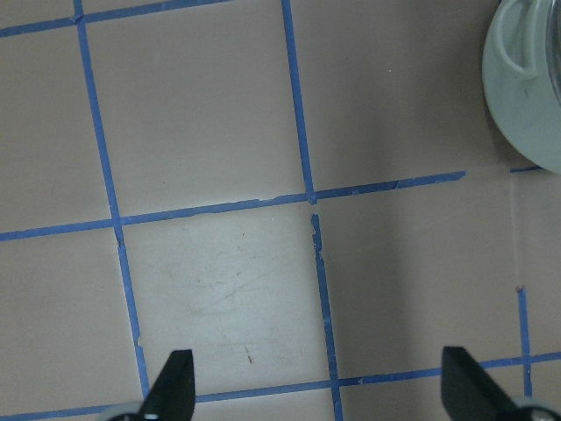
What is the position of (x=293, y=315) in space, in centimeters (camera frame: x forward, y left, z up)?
(50.5, -1.3, -12.8)

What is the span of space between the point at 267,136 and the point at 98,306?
0.30 metres

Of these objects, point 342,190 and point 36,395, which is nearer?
point 342,190

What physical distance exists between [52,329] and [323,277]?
1.143 feet

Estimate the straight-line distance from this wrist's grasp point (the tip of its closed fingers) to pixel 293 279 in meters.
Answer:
0.34

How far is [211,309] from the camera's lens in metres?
0.51

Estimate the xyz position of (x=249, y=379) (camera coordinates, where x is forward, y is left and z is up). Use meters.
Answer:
(0.516, 0.042, -0.212)

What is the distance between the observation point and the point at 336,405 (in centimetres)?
51.8

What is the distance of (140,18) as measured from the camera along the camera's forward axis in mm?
467

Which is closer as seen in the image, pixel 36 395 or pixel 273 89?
pixel 273 89

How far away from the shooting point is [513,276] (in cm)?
49.3

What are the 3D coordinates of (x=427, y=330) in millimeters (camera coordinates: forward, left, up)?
(504, -179, -146)

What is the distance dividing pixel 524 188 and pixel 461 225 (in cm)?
8.5

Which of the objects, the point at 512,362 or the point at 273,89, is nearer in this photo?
the point at 273,89

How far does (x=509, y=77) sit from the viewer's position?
0.41 m

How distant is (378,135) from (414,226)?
0.12 metres

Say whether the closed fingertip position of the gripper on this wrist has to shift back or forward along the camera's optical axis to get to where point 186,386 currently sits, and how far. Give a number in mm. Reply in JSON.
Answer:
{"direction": "back", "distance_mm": 25}

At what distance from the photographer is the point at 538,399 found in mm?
511

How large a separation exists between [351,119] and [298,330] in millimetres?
264

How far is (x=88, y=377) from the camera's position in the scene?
1.707 ft

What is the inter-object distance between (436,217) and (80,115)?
441 mm

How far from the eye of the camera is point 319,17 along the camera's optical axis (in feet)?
1.52

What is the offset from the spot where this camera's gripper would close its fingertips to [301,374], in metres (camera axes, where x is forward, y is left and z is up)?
(0.353, -0.011, -0.147)

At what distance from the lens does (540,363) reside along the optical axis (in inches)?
19.90

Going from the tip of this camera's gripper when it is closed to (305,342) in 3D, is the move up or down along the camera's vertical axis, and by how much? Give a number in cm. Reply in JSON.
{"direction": "down", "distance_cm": 10.6}
